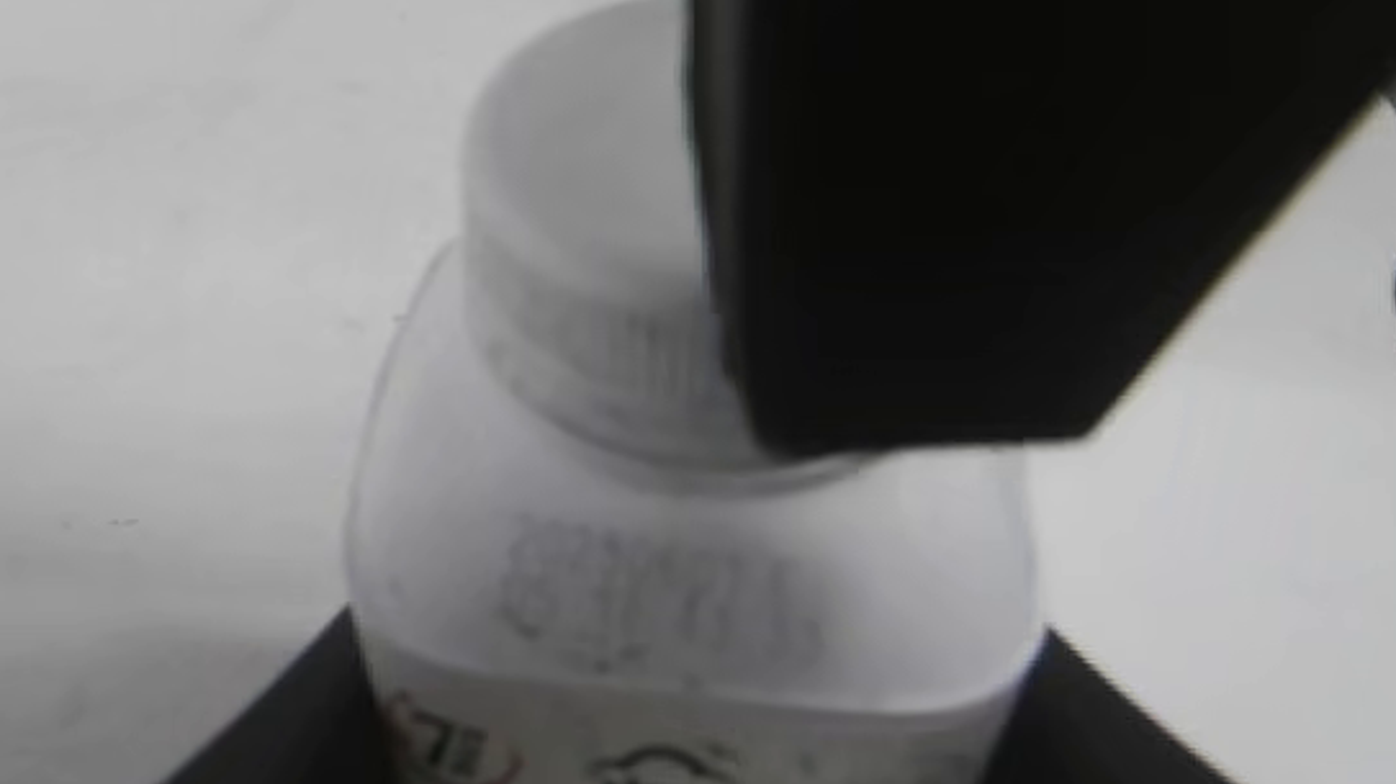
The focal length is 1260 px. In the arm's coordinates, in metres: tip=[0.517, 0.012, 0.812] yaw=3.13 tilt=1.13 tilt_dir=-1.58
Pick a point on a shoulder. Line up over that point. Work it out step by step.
Shoulder: at (659, 600)
Going straight down, the gripper lands at: (681, 686)
Offset right in the picture: about -0.002 m
Offset up in the picture: about -0.011 m (measured parallel to the ground, though from here the point appears above the landing spot)
Picture right, in the arm's axes = (cos(yaw), sin(yaw)) = (cos(3.13), sin(3.13)) = (-1.000, 0.012)
Picture up, in the arm's axes = (-sin(yaw), cos(yaw)) = (-0.012, -1.000)
Move = offset right * picture right + offset up * picture up = -0.002 * (-1.000, 0.012) + (-0.011) * (-0.012, -1.000) = (0.002, 0.011) m
Target = tip + move = (0.517, 0.012) + (0.002, 0.011) = (0.519, 0.023) m
Distance to move = sqrt(0.002^2 + 0.011^2) = 0.011 m
Lined up to begin with (within 0.02 m)? 0.011 < 0.02, so yes
